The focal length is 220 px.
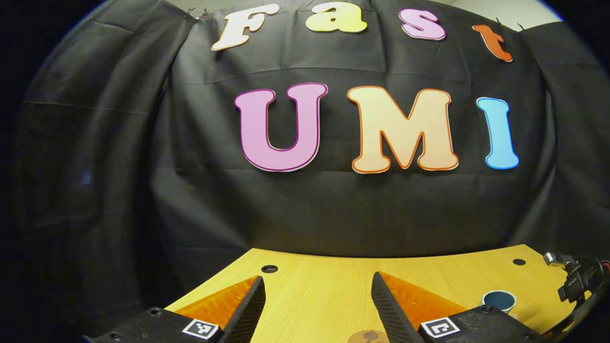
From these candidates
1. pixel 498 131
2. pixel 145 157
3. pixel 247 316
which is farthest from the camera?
pixel 145 157

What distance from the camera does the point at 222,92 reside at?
692 mm

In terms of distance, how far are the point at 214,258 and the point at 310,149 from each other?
0.578 meters

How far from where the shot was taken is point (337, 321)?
1.075ft

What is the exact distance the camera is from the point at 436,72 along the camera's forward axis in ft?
1.847

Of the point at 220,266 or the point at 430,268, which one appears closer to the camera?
the point at 430,268

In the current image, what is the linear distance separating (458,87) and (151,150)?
3.828 feet

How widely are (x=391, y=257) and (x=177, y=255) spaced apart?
0.835 meters

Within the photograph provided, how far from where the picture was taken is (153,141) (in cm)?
68.2

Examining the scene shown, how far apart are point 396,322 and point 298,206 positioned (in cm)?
60.3

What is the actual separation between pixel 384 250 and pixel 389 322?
63.0 cm

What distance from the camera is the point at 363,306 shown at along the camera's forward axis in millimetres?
371

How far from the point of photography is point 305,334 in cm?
29.1

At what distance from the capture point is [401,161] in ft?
1.957

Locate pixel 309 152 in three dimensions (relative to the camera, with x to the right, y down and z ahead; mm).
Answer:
(14, -65, 634)

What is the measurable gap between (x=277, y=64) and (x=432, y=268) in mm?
929

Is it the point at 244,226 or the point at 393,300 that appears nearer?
the point at 393,300

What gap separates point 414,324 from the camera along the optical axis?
0.209ft

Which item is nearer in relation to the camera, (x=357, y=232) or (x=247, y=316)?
(x=247, y=316)

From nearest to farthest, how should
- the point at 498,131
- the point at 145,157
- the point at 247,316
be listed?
the point at 247,316 < the point at 498,131 < the point at 145,157

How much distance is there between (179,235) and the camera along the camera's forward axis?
687 millimetres

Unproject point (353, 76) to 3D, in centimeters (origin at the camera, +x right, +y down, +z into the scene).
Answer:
(15.1, -35.9, 62.3)

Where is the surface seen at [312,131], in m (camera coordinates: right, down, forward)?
(0.022, -0.137, 0.624)
